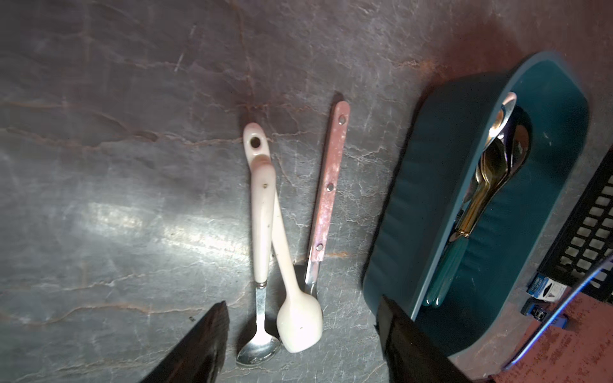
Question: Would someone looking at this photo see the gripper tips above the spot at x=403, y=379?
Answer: Yes.

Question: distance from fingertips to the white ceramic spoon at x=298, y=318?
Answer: 8.2 centimeters.

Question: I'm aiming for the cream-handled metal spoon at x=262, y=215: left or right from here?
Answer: Left.

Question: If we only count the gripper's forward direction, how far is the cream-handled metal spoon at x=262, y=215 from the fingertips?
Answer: 5.6 centimeters.

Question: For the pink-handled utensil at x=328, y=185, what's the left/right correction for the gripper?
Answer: 1.8 centimeters right.

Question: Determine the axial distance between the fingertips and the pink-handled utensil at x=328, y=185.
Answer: 8.1 centimeters.

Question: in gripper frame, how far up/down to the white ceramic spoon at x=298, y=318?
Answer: 6.9 centimeters down.

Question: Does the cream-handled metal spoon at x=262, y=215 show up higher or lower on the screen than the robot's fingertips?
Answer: Higher.

